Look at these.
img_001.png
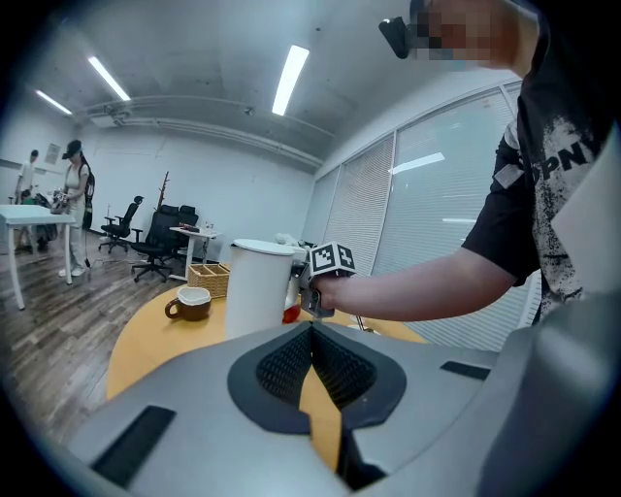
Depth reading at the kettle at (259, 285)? 0.27 m or so.
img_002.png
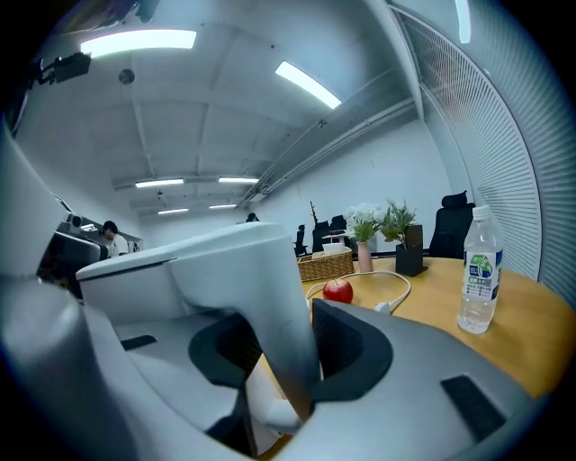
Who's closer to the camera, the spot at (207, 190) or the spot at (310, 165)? It looks like the spot at (310, 165) is nearer.
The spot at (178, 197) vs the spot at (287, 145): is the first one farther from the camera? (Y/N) Y.
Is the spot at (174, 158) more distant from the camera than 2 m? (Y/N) Y.
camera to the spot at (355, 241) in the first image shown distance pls I'd say 1.58 m.
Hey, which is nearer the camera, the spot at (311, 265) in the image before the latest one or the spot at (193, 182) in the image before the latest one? The spot at (311, 265) in the image before the latest one is closer.
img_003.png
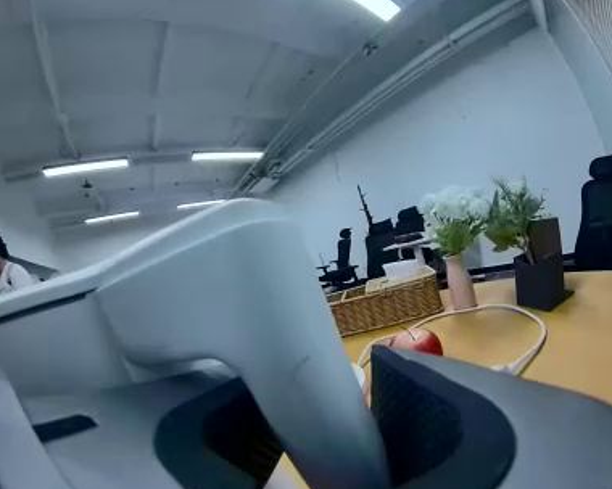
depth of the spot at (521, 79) 1.73 m or so.
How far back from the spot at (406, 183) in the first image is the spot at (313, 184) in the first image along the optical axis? By about 2.24 m.
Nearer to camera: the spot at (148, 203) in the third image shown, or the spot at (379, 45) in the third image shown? Pretty sure it's the spot at (379, 45) in the third image shown.
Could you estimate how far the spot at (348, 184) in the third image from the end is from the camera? 1.95 m, roughly.
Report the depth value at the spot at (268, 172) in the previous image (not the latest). Maybe 4.18 m.
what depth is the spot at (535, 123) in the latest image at Around 1.75 m.
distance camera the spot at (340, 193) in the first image I'd estimate 2.09 m.
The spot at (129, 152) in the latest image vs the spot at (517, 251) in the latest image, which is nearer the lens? the spot at (517, 251) in the latest image
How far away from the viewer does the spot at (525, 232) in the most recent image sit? The camera is 0.38 m from the spot at (525, 232) in the most recent image.
